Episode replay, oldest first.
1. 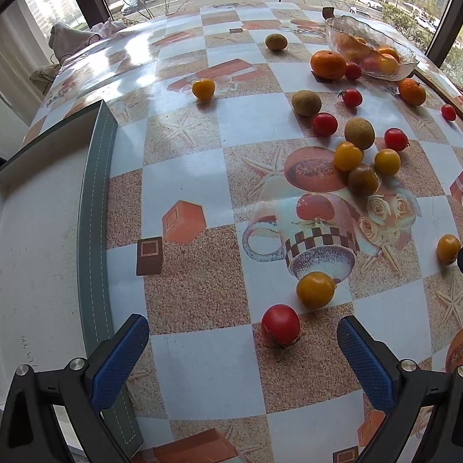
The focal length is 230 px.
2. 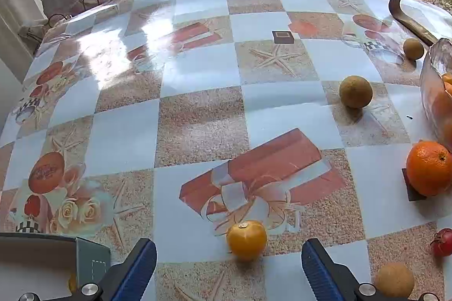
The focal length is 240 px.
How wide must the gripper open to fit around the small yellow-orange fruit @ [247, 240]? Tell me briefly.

To grasp the small yellow-orange fruit @ [247, 240], the gripper must open about 21 mm.

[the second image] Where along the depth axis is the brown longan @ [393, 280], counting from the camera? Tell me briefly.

The camera is separated from the brown longan @ [393, 280] by 98 mm.

